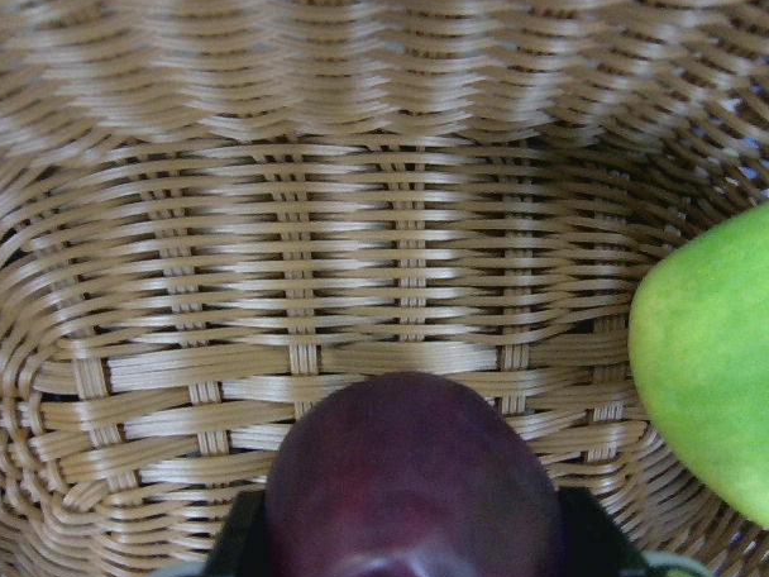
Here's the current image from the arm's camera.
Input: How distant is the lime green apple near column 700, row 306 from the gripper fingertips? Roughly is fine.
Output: ~9 cm
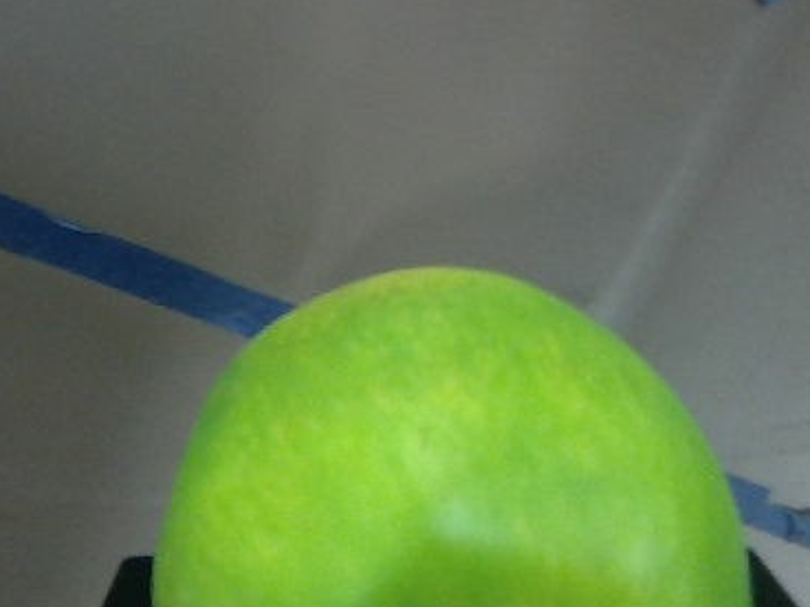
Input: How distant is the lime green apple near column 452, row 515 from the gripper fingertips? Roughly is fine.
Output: ~4 cm
